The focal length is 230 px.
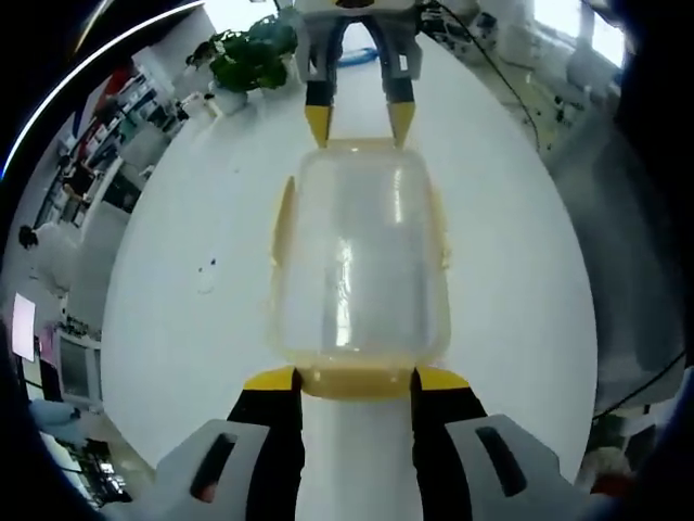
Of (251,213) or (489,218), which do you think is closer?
(489,218)

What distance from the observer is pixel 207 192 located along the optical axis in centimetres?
43.3

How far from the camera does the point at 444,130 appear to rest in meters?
0.35

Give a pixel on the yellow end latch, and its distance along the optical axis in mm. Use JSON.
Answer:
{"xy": [356, 382], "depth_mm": 115}

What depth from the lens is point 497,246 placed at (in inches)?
10.13

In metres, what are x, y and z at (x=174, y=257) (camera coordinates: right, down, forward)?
(-0.387, -0.007, 0.385)

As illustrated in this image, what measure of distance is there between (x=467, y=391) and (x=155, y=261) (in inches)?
24.50

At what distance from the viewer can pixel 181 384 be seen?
0.901ft

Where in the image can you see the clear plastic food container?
(358, 261)

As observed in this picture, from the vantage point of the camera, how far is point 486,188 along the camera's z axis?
11.45 inches

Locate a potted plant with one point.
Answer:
[255,54]

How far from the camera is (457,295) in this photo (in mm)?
249

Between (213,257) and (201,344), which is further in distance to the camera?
(213,257)

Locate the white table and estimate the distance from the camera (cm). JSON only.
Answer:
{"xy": [195, 195], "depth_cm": 44.4}

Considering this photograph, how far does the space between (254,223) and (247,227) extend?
0.01 meters

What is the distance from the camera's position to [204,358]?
0.936 feet

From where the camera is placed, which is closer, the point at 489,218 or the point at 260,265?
the point at 489,218

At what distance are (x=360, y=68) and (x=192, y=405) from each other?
92.2cm

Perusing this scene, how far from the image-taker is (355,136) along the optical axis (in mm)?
386

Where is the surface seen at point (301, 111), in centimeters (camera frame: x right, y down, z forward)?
(-12.7, -36.8, 47.0)

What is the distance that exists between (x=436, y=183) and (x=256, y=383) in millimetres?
326
